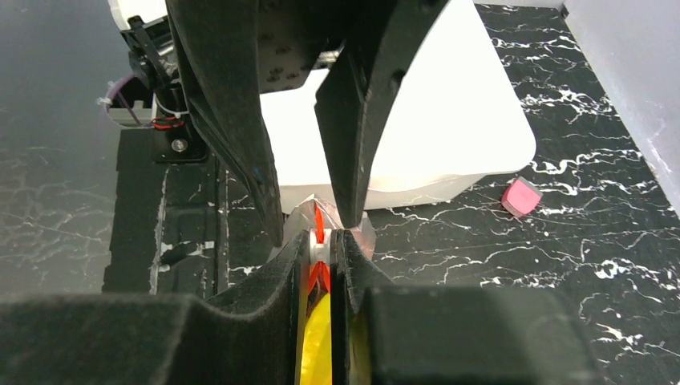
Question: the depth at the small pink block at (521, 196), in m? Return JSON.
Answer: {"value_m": 0.497}

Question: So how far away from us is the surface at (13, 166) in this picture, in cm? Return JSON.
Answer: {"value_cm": 42.0}

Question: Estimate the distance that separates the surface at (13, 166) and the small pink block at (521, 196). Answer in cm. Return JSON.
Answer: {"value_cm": 66.5}

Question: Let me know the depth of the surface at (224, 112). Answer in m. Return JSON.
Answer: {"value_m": 0.115}

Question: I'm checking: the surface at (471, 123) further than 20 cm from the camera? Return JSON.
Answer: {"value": true}

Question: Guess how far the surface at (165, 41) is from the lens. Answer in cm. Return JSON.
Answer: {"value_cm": 36.6}

